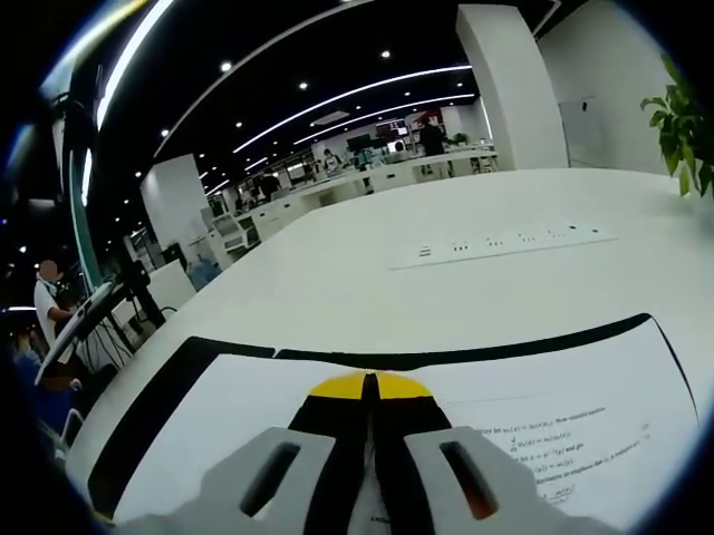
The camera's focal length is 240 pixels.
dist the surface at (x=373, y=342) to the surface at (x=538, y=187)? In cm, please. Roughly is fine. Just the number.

50

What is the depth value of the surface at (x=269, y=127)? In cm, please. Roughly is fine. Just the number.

420

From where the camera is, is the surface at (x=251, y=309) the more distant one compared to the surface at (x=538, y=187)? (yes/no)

No.

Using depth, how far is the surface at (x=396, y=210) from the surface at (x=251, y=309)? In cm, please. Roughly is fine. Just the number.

36

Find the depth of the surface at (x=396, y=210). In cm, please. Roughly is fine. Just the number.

50

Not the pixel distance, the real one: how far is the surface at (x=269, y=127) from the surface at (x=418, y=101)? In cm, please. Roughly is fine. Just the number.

368

